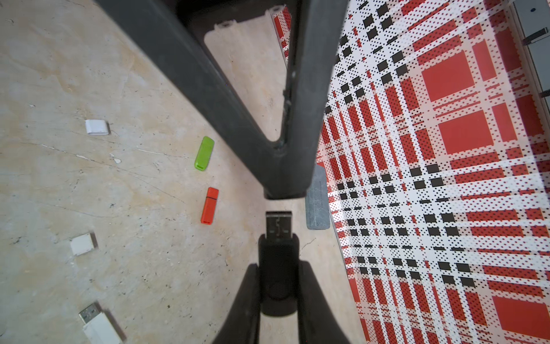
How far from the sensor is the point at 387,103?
1.586 feet

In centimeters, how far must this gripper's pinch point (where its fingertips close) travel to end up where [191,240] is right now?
24.0

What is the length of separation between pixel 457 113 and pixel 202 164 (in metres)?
0.519

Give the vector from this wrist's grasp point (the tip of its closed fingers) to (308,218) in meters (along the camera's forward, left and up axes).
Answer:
(0.394, -0.080, -0.067)

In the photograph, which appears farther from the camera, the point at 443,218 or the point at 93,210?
the point at 443,218

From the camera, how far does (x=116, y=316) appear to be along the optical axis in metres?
0.216

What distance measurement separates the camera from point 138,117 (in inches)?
10.90

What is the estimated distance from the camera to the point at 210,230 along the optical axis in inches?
12.37

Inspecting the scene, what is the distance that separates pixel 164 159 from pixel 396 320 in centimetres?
70.9

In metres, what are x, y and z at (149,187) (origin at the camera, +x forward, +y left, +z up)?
(0.268, 0.178, -0.024)

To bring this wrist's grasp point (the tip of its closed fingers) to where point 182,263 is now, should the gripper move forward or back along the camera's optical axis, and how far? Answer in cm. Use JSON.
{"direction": "forward", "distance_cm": 18.0}

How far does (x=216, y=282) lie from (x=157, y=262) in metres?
0.094

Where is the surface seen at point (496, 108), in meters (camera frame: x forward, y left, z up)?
(0.363, -0.416, 0.107)

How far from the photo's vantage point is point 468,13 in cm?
36.5

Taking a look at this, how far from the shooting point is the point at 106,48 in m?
0.267

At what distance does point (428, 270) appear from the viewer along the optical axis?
48.4cm

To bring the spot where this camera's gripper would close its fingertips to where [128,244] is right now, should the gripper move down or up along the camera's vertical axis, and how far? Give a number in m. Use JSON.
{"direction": "down", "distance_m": 0.037}

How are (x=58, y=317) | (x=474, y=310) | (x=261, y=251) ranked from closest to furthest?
(x=261, y=251), (x=58, y=317), (x=474, y=310)

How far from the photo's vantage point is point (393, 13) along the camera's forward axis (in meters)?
0.441

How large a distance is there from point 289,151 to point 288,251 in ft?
0.157

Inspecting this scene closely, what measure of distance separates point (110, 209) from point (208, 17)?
0.263 m

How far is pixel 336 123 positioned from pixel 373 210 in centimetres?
25.9

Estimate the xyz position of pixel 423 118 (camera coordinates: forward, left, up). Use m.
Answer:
(0.442, -0.337, 0.109)

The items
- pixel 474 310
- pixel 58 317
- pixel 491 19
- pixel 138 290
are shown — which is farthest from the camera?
pixel 474 310

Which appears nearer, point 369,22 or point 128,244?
point 128,244

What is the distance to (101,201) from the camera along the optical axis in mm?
229

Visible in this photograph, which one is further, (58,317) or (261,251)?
(58,317)
